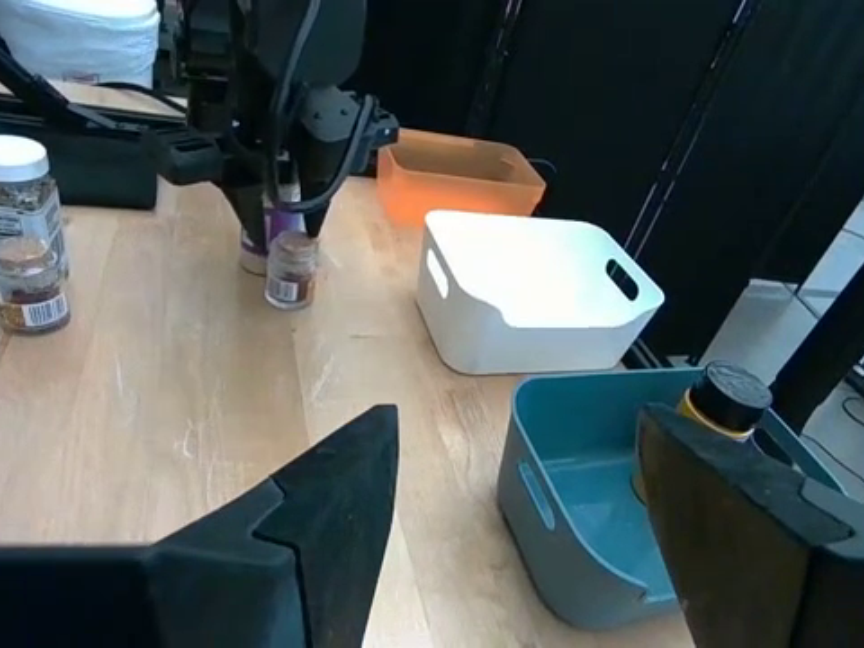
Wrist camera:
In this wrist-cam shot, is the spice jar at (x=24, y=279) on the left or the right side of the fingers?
Left.
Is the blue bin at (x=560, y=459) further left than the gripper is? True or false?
False.
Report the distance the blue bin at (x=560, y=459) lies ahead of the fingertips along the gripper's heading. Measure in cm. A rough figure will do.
27 cm.
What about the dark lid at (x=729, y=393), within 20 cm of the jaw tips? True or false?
False.
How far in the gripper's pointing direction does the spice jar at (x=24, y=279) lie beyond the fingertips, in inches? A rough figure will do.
10 in.
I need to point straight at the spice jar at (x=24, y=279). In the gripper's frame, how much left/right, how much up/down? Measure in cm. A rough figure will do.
29 cm left / 5 cm down.
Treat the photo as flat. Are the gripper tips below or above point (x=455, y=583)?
Above.
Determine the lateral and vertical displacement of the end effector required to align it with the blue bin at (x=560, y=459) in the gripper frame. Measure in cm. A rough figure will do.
6 cm right / 18 cm down.
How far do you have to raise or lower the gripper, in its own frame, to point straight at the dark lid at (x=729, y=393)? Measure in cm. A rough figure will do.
11 cm down.
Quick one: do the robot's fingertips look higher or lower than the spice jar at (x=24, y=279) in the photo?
Lower.
